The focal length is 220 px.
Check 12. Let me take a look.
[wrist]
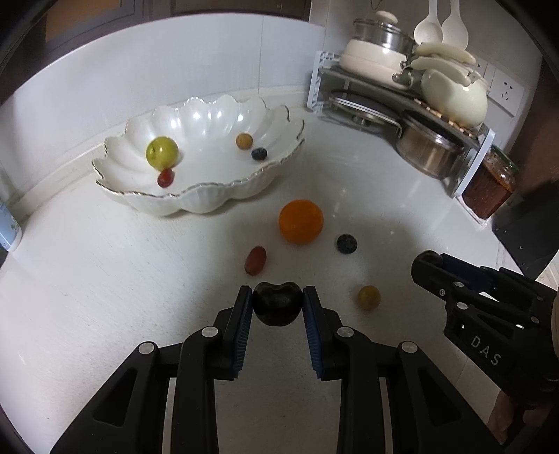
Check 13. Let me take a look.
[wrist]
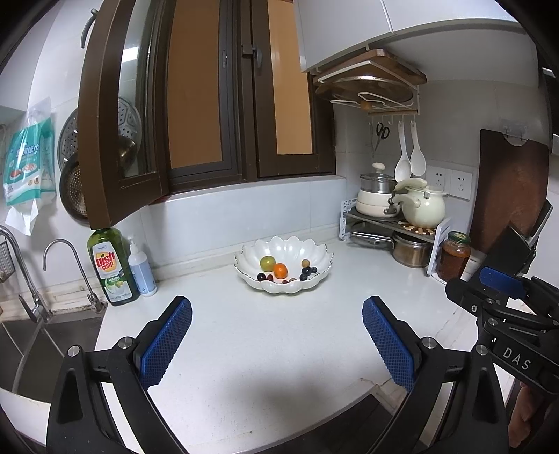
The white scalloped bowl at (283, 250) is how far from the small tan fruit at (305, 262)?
0.100 meters
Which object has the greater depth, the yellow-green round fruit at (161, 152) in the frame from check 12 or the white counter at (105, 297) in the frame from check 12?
the yellow-green round fruit
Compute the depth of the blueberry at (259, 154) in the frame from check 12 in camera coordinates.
0.285 meters
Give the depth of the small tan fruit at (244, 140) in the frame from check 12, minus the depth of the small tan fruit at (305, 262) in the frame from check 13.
-0.362 meters
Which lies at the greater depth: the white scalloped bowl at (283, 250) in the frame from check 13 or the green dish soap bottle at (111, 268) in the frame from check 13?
the white scalloped bowl
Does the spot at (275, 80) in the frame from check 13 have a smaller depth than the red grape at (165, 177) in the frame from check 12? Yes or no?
no
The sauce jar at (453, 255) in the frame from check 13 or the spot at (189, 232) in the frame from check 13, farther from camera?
the spot at (189, 232) in the frame from check 13
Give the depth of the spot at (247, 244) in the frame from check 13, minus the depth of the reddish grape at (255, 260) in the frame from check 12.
0.496 meters
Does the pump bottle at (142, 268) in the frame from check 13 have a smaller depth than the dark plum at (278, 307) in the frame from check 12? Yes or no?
no
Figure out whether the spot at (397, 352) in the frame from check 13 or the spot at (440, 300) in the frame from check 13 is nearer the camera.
the spot at (397, 352) in the frame from check 13
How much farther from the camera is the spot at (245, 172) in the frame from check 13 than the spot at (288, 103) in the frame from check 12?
0.271 meters
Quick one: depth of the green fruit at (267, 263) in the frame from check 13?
0.632 meters
